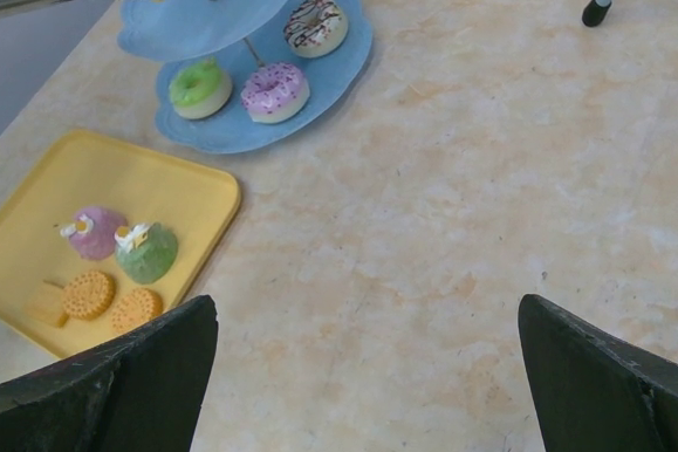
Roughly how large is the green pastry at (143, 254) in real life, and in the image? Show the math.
Physical size ≈ 5.3 cm
Edges: (115, 254), (176, 254)
Apparent size = 176 - 115 = 61 px
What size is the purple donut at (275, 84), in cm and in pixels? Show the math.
Physical size ≈ 6.4 cm
Edges: (244, 104), (300, 71)
Apparent size = √((300 - 244)² + (104 - 71)²) = 65 px
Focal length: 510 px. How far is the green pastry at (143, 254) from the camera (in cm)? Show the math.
Depth = focal length · physical size / apparent size = 510 · 5.3 / 61 = 44.3 cm
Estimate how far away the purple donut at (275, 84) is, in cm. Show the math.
Depth = focal length · physical size / apparent size = 510 · 6.4 / 65 = 50.2 cm
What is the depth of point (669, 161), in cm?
38.1
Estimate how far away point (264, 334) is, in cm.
41.2
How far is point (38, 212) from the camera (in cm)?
57.0
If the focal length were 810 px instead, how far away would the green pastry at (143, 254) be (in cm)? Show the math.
Depth = focal length · physical size / apparent size = 810 · 5.3 / 61 = 70.4 cm
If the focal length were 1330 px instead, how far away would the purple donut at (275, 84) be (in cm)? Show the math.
Depth = focal length · physical size / apparent size = 1330 · 6.4 / 65 = 131.0 cm
